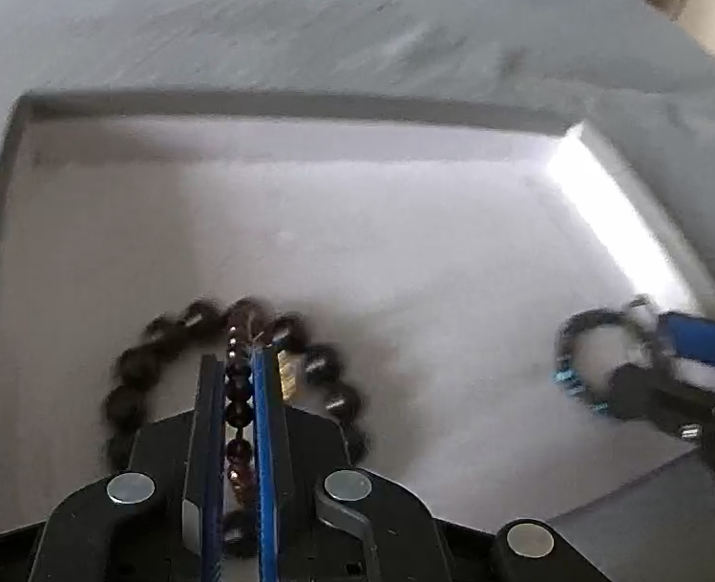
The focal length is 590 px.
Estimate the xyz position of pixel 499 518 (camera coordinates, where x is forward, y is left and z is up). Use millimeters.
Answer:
(183, -50, -75)

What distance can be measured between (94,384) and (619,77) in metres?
0.545

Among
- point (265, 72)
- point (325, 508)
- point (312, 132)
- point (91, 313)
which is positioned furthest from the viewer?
point (265, 72)

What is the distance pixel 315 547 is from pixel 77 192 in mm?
188

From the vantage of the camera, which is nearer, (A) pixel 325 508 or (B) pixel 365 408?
(A) pixel 325 508

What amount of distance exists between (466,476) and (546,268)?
0.395 ft

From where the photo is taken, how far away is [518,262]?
267 mm

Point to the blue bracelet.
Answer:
(577, 353)

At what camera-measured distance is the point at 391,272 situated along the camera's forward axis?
0.780ft

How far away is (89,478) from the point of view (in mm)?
147

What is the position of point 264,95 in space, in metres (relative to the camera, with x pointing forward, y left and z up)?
(0.235, 0.037, 0.082)

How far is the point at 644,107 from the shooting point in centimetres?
48.6

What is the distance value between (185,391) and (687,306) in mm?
232

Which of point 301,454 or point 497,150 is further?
point 497,150

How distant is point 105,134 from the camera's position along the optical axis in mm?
216

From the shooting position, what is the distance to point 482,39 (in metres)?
0.460

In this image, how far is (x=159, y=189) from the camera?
22.7 cm

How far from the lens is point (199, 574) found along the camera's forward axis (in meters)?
0.067
